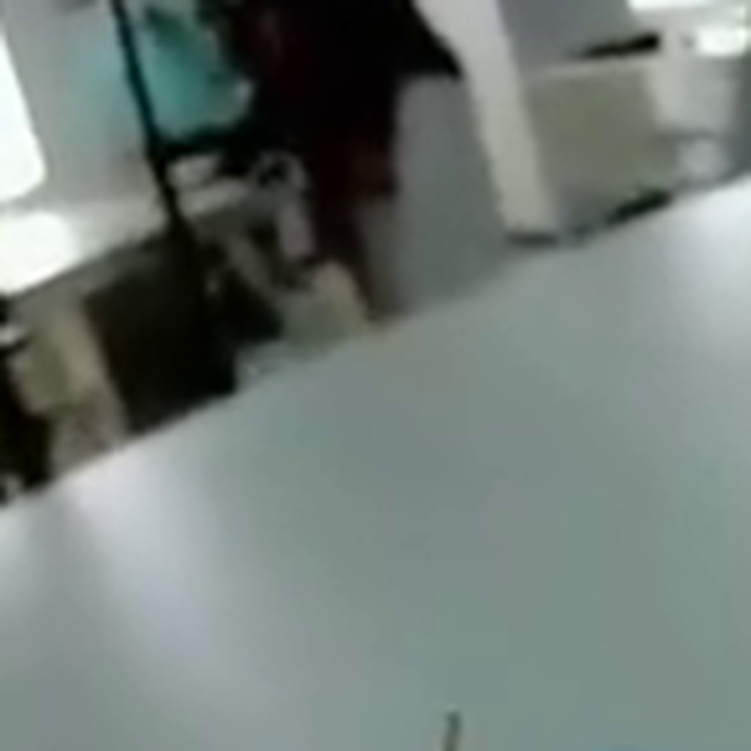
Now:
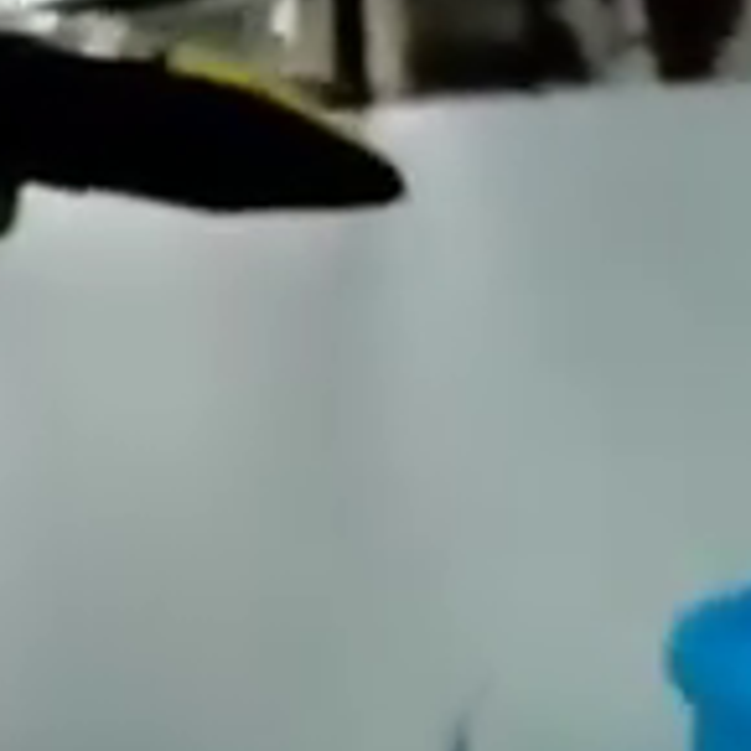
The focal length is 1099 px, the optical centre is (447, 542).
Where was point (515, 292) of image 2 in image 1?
[169, 673]
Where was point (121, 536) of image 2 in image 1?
out of view
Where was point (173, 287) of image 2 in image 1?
out of view
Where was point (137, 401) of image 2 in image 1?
out of view
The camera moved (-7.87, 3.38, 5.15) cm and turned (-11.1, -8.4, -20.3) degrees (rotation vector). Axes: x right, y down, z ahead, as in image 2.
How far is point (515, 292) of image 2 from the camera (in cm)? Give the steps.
Same point in image 1: (169, 673)
Lens distortion: too large to triangulate
Depth by eye ≈ 44.3 cm
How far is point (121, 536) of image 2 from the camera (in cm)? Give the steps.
Same point in image 1: out of view, so can't triangulate
Depth by eye ≈ 30.8 cm
